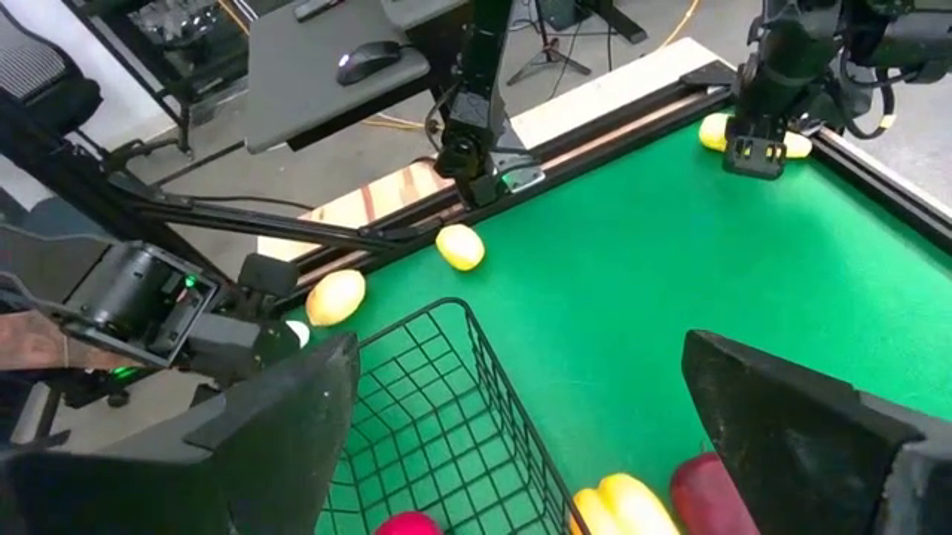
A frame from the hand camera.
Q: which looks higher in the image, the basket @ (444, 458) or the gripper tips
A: the gripper tips
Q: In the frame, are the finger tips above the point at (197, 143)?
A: no
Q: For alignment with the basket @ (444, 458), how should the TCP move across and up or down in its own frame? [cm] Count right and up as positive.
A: -5.1, -28.7
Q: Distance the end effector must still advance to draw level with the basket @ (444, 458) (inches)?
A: 11.1
